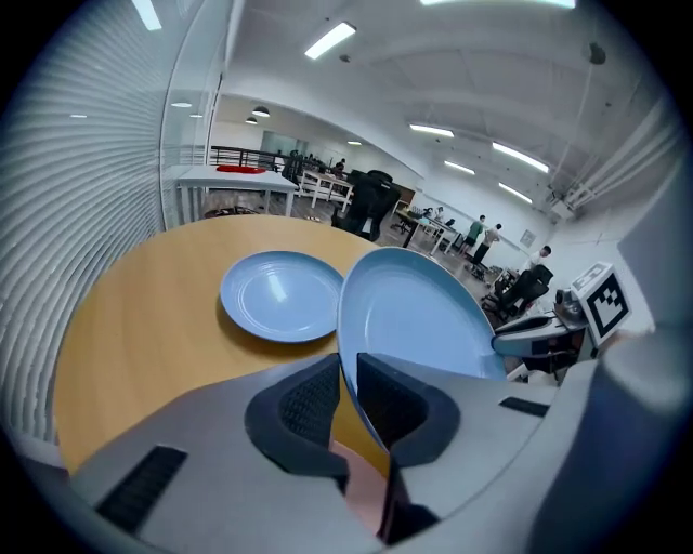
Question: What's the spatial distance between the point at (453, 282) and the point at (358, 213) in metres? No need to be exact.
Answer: 1.53

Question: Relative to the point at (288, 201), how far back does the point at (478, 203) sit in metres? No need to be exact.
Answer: 3.62

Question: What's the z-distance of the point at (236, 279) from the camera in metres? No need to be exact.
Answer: 0.28

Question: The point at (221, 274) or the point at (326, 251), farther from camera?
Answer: point at (326, 251)

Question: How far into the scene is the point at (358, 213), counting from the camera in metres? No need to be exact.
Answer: 1.58

